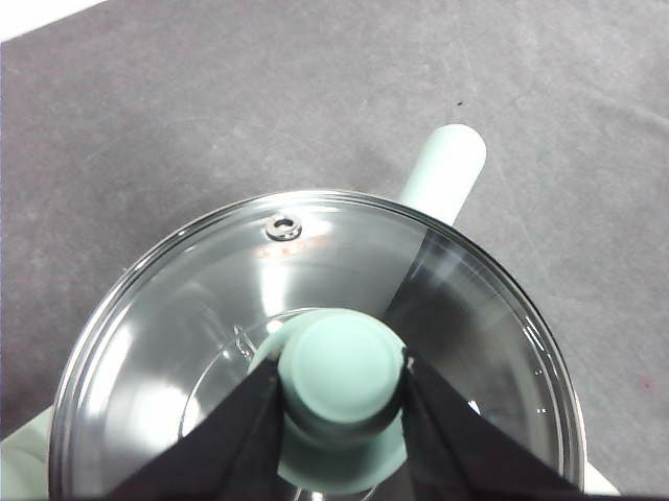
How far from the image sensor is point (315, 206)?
175 mm

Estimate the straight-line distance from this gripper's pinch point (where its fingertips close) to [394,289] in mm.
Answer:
58

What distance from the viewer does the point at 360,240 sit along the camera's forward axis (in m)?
0.176

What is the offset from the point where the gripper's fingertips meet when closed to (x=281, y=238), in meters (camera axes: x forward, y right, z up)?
(0.048, -0.023, 0.034)

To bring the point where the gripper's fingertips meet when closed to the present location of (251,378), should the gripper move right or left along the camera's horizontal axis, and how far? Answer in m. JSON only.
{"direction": "left", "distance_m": 0.021}

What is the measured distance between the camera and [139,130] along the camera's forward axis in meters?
0.365

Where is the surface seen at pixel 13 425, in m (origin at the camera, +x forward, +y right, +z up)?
(0.263, -0.183, -0.097)

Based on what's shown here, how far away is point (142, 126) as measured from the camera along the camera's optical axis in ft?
1.205

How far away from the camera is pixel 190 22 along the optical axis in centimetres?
42.8

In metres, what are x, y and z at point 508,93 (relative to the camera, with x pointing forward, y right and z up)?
(0.430, 0.150, 0.143)

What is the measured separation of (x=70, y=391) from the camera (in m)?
0.141

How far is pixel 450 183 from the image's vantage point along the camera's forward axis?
231 mm

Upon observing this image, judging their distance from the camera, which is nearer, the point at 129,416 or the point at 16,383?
the point at 129,416

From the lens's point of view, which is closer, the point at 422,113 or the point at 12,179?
the point at 12,179

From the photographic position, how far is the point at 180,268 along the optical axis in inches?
6.42

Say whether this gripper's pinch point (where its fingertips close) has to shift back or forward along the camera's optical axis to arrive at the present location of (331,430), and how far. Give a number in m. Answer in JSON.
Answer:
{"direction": "back", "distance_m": 0.020}

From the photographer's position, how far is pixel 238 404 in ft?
0.303

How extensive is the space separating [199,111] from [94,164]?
0.089 meters

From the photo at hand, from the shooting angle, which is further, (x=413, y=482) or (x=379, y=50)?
(x=379, y=50)

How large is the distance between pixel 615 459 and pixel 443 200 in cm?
20.1

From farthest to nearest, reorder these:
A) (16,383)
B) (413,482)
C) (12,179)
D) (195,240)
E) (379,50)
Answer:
(379,50) > (12,179) > (16,383) > (195,240) > (413,482)

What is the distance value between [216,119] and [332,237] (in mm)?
247

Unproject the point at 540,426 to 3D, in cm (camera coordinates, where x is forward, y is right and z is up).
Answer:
(15.3, 6.3, -5.6)

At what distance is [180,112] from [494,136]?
0.260m

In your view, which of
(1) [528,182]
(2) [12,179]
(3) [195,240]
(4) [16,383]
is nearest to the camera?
(3) [195,240]

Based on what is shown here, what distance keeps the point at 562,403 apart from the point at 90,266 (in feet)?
0.937

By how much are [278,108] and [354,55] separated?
0.314 ft
